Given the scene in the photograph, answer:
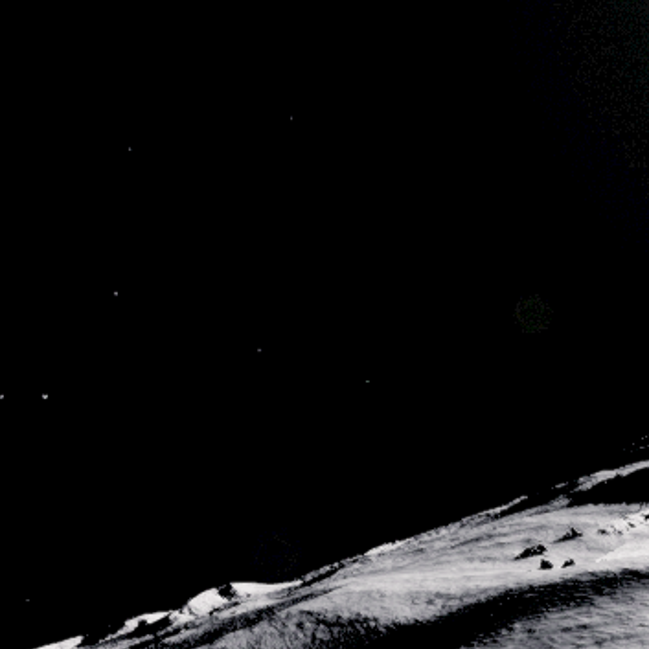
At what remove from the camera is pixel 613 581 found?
222 feet

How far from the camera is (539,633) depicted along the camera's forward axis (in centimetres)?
5906

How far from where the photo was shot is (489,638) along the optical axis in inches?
2602

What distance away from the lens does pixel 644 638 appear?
46620 millimetres

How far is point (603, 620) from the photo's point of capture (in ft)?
182

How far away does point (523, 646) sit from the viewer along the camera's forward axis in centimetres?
5700

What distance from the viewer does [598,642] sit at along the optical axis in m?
49.3
